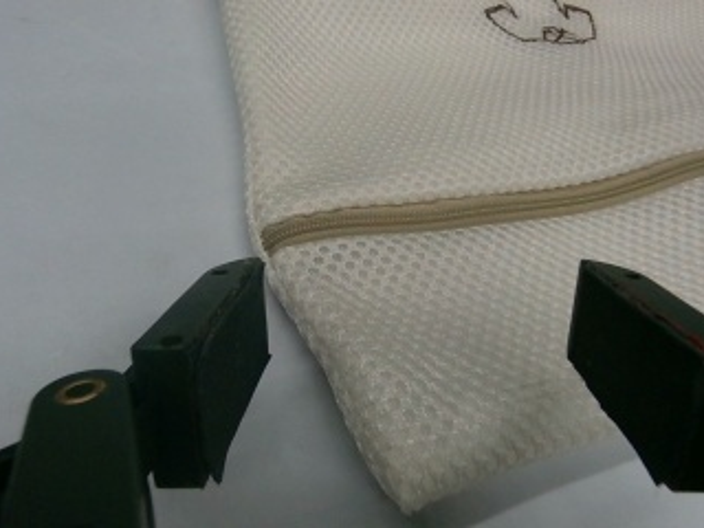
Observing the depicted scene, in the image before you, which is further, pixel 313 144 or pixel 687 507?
pixel 313 144

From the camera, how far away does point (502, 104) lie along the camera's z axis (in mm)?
184

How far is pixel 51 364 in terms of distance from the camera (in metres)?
0.113

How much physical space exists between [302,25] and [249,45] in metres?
0.024

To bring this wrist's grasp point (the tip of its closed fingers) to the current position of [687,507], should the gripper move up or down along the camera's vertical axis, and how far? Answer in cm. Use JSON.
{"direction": "down", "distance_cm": 4.7}

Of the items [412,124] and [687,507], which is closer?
[687,507]

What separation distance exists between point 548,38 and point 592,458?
0.619 feet

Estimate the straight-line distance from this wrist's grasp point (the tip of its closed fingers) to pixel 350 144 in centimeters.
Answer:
7.0

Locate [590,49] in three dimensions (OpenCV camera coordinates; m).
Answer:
(0.111, -0.100, 0.215)

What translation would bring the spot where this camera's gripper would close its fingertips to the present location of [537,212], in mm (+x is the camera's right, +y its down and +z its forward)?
(47, -24, 46)

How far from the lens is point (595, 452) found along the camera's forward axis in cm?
10.2

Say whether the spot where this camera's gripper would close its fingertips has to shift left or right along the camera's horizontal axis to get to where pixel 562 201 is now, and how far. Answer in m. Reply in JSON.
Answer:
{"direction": "right", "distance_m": 0.057}

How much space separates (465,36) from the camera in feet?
0.668

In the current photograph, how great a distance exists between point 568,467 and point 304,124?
0.423 feet

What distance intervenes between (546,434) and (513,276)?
0.160 feet

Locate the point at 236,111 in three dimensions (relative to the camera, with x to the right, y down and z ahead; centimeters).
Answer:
(-4.0, -5.3, 16.7)

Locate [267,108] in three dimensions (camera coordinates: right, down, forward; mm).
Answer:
(-29, -54, 166)

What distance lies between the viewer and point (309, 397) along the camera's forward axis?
4.03 inches

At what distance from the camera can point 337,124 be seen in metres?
0.167

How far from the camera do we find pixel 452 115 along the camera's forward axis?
176 mm

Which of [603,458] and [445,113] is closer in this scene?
[603,458]

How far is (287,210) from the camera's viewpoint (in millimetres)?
128

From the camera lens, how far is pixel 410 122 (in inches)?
6.74

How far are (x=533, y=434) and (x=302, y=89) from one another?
13.7 cm

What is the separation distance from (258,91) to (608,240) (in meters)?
0.131
